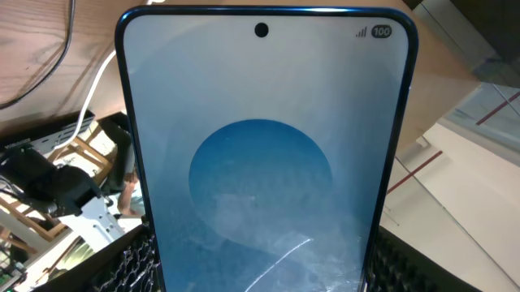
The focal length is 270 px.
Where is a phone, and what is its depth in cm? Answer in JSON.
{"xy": [266, 88], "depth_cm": 7.0}
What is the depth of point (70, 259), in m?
1.782
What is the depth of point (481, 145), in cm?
233.8
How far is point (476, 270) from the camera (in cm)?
242.8
